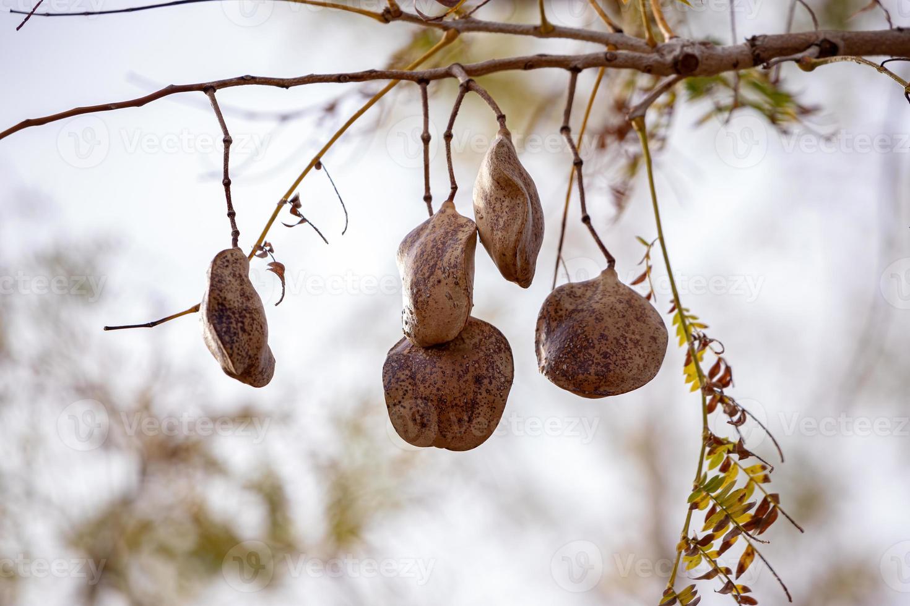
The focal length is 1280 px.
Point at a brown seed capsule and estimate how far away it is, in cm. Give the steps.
Position in the image: (509, 213)
Edges: (499, 129), (520, 285)
Apparent size = sqrt((520 - 499)^2 + (285 - 129)^2) = 157 px
Actual size ≈ 6.1 cm
Depth = focal length * actual size / apparent size = 1280 * 6.1 / 157 = 49.7 cm
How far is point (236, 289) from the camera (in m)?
0.48
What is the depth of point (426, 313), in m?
0.48
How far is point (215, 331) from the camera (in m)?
0.47
